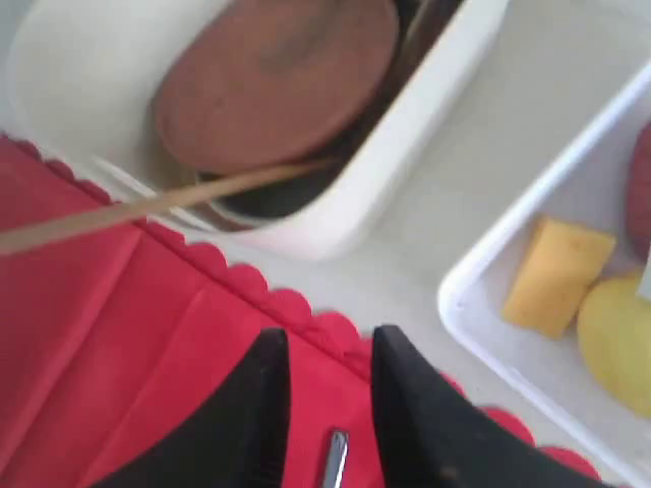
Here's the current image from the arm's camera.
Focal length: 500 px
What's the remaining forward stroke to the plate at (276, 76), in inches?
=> 7.3 inches
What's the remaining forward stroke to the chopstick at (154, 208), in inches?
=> 3.2 inches
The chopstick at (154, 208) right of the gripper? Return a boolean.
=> false
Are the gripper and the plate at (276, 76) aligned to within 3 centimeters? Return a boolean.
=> false
